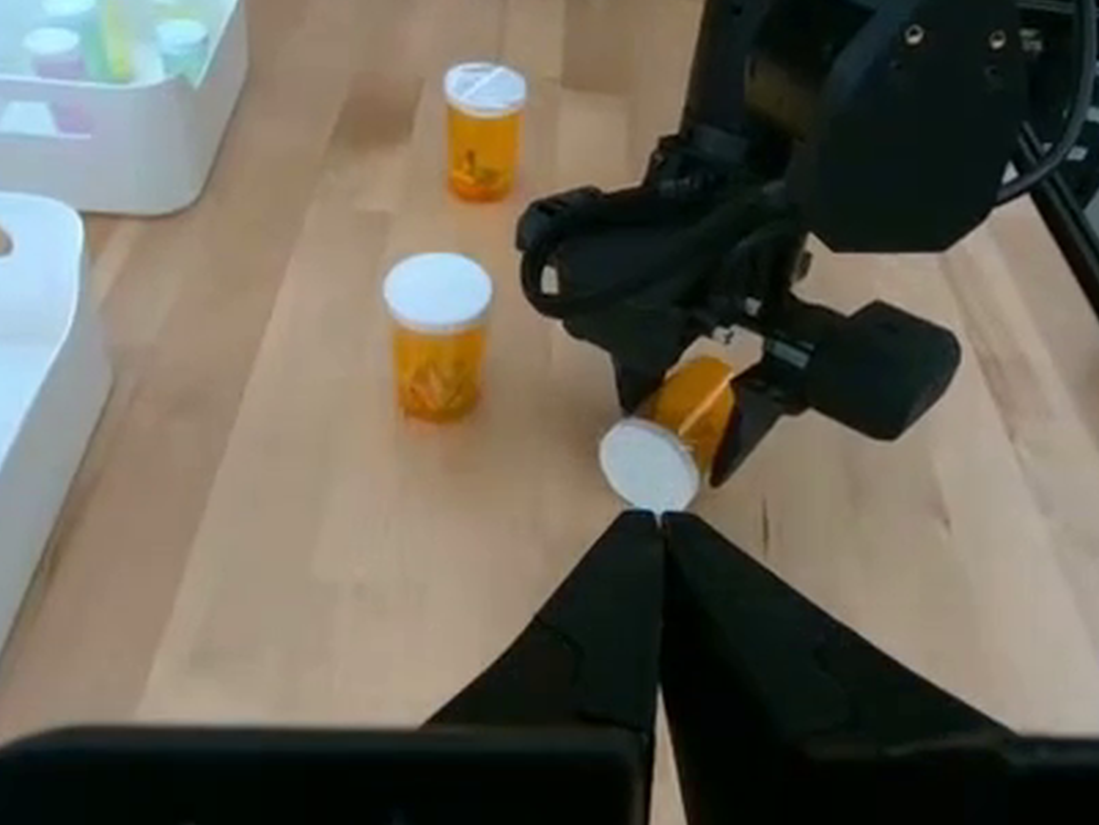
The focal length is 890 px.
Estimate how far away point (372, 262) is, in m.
0.479
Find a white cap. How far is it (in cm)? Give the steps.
Position in the image: (438, 284)
Edge pixels: (386, 292), (490, 292)
Span in the image = 490 - 386 = 104 px
Real span ~ 4.3 cm
Distance = focal length * real span / span in the image = 890 * 4.3 / 104 = 36.8 cm
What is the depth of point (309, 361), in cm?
42.6
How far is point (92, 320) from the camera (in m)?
0.369
